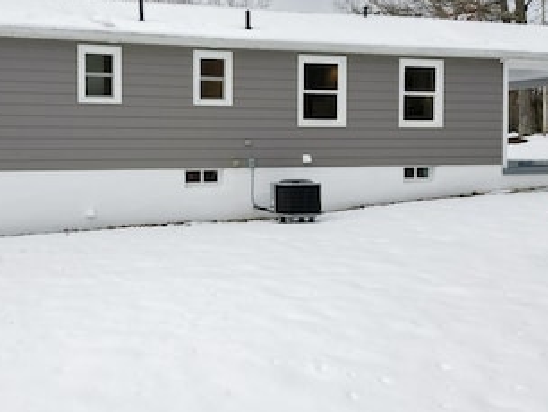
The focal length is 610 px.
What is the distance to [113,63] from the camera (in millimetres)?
9661

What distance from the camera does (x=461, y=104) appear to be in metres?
12.2

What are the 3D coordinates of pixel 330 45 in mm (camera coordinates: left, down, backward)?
(-972, -2841, -10759)

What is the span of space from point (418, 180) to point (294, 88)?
310 centimetres

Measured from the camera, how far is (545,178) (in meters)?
13.1

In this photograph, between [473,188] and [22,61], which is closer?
[22,61]

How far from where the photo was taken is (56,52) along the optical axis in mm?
9232

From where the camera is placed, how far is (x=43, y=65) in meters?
9.18

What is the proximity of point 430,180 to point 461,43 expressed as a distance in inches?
106

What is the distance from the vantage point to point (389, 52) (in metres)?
11.4

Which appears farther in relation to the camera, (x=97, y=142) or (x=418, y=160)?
(x=418, y=160)

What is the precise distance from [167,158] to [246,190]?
59.4 inches

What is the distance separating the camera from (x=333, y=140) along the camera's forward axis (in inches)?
442

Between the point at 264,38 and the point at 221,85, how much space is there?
108 centimetres

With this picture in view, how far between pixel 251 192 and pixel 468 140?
4.61 meters

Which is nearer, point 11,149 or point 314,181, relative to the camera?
point 11,149

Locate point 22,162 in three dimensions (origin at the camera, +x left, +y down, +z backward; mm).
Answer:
(3910, -689, -9160)

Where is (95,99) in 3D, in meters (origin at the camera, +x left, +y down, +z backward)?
(2.88, -1.73, -9.57)

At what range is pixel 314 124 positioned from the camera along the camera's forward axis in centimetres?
1107

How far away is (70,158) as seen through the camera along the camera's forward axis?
9.48 metres

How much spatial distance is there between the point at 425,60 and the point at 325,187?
125 inches
